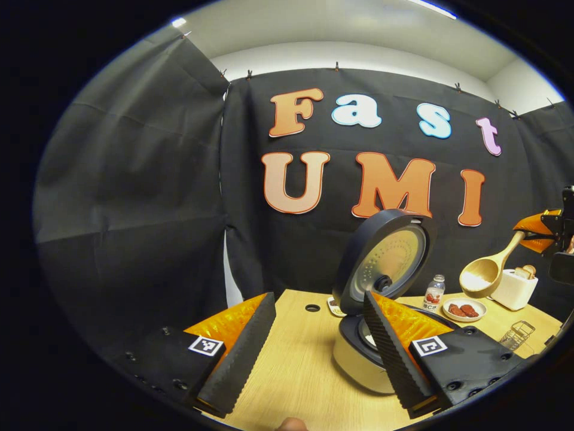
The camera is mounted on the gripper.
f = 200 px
Assess if the surface at (433, 301) is at a larger distance from the camera than the surface at (201, 141).
A: Yes B: No
B
What's the camera depth reading for the surface at (466, 142)?
A: 302 mm B: 1959 mm C: 564 mm D: 1051 mm
C
Let me know the depth of the surface at (332, 216).
A: 563 mm B: 797 mm C: 398 mm D: 1129 mm
B
Tell me if the surface at (285, 293) is nearer to the camera than 500 mm.
A: No B: Yes
A
For the surface at (468, 222) and the surface at (408, 264), whose distance to the camera is larger?
A: the surface at (468, 222) B: the surface at (408, 264)
A
distance from the surface at (468, 222) to the surface at (201, 141)?
A: 952 mm B: 1356 mm
B
